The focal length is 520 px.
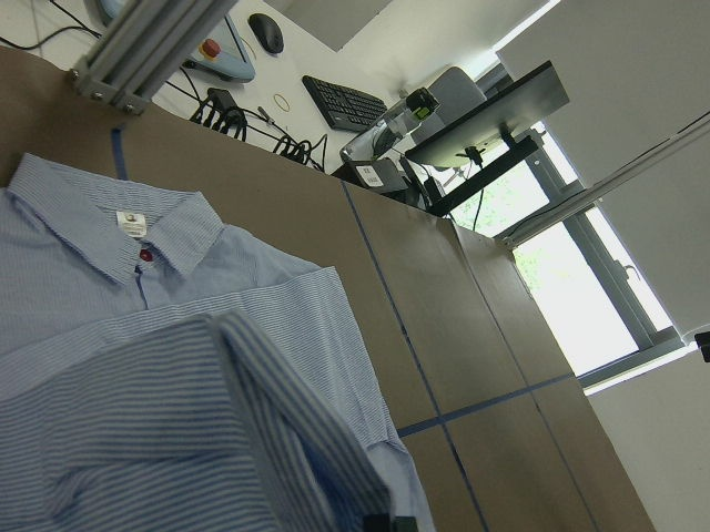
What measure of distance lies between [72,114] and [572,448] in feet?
3.337

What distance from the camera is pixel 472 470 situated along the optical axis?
676mm

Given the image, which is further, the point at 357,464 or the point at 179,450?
the point at 179,450

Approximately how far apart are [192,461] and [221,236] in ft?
1.123

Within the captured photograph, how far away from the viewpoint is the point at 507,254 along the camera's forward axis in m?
1.446

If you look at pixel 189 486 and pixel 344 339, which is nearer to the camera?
pixel 189 486

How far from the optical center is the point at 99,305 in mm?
382

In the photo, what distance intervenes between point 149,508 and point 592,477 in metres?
1.051

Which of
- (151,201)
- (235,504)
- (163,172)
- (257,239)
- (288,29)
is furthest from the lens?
(288,29)

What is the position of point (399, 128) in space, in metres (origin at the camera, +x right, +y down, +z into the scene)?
(0.094, -0.299, 1.092)

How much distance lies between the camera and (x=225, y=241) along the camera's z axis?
0.524 metres

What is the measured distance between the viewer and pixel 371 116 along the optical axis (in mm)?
1405

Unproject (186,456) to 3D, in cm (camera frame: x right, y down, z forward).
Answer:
(-6.5, 7.2, 19.8)

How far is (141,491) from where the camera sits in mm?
200

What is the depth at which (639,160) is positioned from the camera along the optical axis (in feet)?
4.139

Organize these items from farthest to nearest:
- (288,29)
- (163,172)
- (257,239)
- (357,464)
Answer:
(288,29), (257,239), (163,172), (357,464)

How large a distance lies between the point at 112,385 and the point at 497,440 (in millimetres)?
684

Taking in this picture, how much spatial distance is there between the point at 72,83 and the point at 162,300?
223mm

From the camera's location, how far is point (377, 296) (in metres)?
0.724

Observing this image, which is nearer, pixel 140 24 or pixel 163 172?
pixel 140 24

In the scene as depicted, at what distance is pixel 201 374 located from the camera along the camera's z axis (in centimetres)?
19.6

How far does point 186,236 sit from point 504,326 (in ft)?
2.590

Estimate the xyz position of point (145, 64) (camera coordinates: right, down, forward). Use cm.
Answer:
(-19.2, -18.7, 47.2)
